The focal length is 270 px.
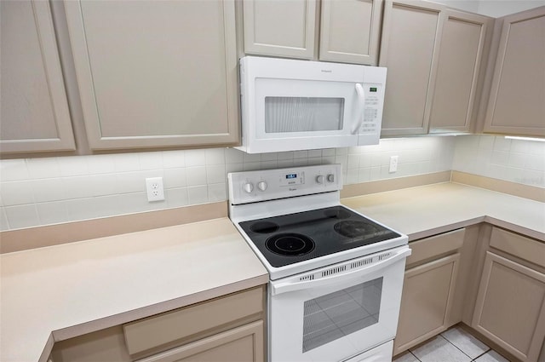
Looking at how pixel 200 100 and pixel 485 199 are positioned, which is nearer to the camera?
pixel 200 100

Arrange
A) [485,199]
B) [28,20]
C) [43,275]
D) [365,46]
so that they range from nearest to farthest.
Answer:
[28,20] < [43,275] < [365,46] < [485,199]

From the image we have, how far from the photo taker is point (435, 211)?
1.64 metres

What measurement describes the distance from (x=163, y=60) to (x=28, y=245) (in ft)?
3.31

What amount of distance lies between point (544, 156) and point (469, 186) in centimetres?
49

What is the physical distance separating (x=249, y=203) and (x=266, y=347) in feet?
2.26

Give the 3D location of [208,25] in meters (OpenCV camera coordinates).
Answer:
(-0.24, -0.59, 1.03)

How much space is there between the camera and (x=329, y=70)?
117cm

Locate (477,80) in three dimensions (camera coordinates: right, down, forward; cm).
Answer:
(128, -63, 169)

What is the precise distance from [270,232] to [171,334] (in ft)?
1.98

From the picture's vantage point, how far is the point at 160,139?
1052 millimetres

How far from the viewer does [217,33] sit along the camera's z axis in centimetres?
104

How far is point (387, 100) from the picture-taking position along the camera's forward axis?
1.46 meters

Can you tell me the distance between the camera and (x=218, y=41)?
3.45ft

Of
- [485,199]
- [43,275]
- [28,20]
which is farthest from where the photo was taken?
[485,199]

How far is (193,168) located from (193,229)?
318 mm

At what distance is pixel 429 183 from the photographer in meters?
2.17

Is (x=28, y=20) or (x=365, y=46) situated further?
(x=365, y=46)

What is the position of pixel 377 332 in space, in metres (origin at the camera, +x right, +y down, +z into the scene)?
(0.53, 0.76, 1.37)

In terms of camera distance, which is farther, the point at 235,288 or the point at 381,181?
the point at 381,181

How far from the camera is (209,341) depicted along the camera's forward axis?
1014 millimetres

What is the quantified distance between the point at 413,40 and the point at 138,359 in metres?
1.88

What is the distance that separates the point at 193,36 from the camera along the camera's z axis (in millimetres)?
1016
